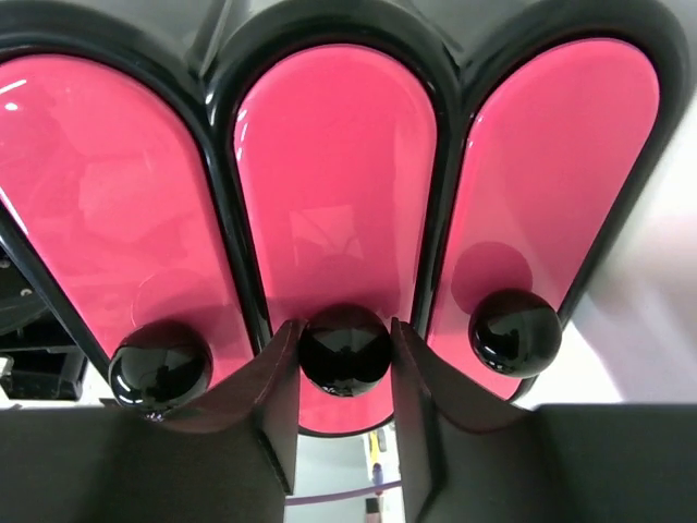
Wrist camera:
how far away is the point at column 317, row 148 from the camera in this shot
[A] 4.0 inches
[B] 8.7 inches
A
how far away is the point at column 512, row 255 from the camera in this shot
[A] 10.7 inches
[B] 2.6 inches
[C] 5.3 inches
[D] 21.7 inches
C
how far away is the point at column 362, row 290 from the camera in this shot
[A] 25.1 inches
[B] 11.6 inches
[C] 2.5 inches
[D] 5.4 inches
D
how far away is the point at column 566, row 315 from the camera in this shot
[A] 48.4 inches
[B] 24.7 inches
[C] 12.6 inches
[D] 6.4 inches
D
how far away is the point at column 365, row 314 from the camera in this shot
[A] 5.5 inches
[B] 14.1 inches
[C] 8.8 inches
A
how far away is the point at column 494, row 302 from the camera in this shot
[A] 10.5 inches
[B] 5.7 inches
B
